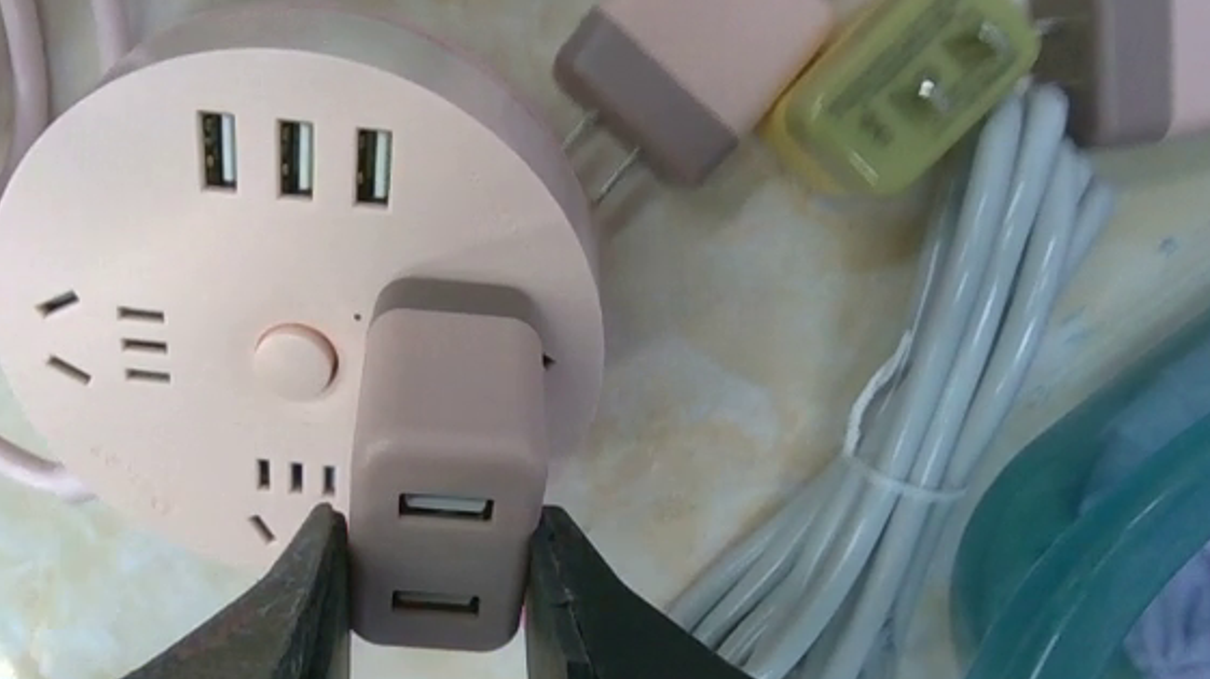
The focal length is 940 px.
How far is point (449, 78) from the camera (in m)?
0.142
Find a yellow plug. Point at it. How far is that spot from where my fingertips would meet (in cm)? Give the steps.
Where the fingertips would meet: at (454, 523), depth ≈ 14.9 cm
Yellow plug: at (913, 74), depth ≈ 16.9 cm
Ahead = object depth − fingertip depth = 16.9 − 14.9 = 2.0 cm
Right of the fingertips ≈ 8.3 cm
Down from the fingertips ≈ -7.9 cm
Distance = √(ahead² + right² + down²) = √(2.0² + 8.3² + (-7.9)²) = 11.6 cm
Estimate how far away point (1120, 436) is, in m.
0.207
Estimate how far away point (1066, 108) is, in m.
0.197
